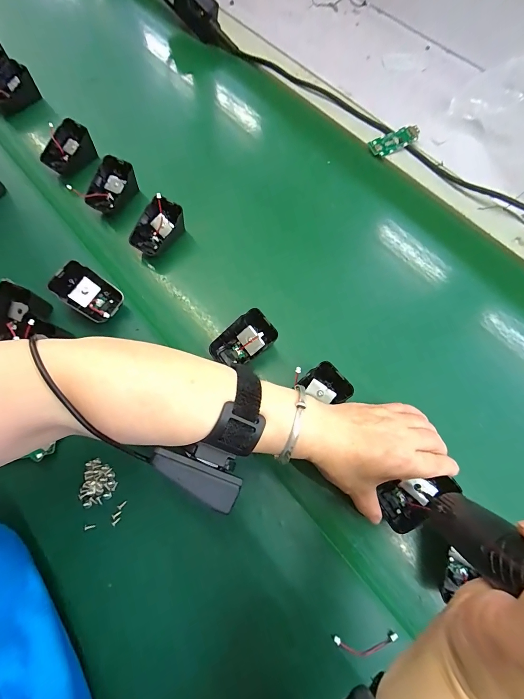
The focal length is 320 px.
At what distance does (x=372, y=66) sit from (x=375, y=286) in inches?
14.17

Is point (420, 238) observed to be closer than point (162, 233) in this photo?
No

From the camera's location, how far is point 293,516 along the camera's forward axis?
0.299 m

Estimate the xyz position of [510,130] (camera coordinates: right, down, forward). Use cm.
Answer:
(35.3, -31.1, 45.0)

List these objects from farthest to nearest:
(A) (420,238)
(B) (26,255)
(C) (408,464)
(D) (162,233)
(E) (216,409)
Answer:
(A) (420,238) → (B) (26,255) → (D) (162,233) → (C) (408,464) → (E) (216,409)

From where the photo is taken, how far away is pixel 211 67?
1.862ft

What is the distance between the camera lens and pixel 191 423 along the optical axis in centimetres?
21.4

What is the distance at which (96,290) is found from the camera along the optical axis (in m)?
0.355

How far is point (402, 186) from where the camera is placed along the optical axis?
1.521 ft

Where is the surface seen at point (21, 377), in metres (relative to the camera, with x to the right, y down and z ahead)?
(-0.141, 0.016, 0.185)

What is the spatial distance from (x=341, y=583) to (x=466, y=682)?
14.1cm

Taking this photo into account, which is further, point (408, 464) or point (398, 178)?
point (398, 178)

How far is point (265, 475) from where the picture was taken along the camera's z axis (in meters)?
0.308

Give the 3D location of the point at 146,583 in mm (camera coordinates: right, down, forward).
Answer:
(-105, 213, 289)

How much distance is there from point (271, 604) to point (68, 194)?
54.7 cm

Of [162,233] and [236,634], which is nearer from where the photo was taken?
[236,634]

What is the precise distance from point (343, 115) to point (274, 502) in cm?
52.0

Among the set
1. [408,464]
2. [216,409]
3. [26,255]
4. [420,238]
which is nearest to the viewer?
[216,409]

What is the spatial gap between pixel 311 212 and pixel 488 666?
0.552 meters

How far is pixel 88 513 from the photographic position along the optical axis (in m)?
0.299

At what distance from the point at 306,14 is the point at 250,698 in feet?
3.224

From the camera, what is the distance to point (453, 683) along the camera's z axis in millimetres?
154

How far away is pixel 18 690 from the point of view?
0.197 m
